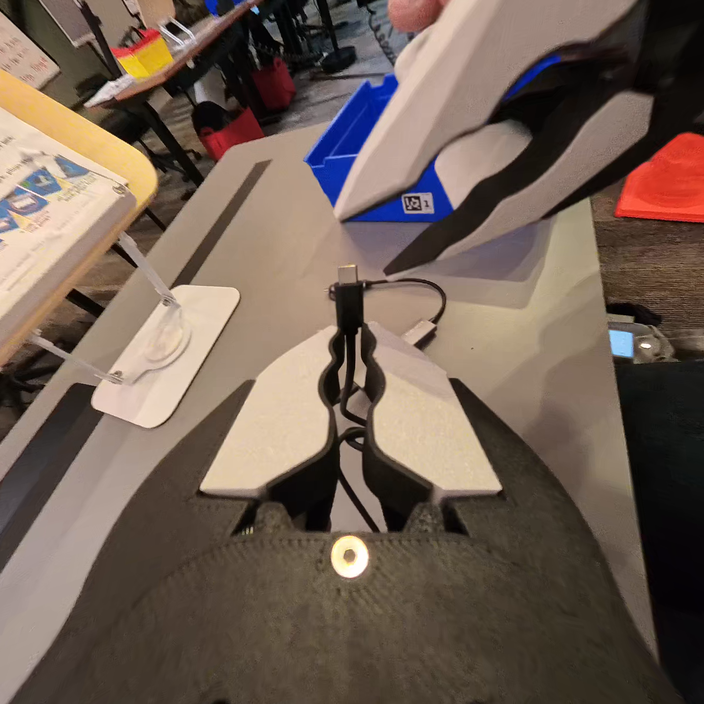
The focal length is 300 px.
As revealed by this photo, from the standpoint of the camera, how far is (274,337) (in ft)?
1.259

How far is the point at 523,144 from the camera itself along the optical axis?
0.114m

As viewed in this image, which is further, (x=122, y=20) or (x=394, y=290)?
(x=122, y=20)

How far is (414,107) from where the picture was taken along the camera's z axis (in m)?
0.081

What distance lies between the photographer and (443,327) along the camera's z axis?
1.032 feet

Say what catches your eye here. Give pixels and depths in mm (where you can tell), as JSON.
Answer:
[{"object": "white square sticker", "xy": [417, 203], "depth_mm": 378}, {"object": "black usb-c cable plug", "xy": [348, 301]}, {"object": "clear stand", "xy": [166, 340]}, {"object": "blue plastic bin", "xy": [344, 152]}, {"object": "grey tabletop", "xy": [266, 247], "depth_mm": 494}]

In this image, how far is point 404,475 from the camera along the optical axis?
0.215 ft

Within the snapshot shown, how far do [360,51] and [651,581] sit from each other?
4.361 m

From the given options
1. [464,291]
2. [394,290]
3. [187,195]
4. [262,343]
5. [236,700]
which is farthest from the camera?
[187,195]

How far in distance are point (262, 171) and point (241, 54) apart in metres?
3.067

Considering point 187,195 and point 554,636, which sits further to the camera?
point 187,195

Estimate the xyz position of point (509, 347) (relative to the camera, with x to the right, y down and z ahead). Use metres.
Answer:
(0.150, -0.004, 0.282)

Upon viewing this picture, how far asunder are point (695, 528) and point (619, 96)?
316mm

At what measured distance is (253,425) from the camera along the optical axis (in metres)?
0.078

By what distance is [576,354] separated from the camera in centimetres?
25.9

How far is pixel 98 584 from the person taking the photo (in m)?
0.049

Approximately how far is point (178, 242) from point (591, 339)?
2.280 feet

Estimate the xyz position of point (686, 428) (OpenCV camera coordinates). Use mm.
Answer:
(286, 66, 252)
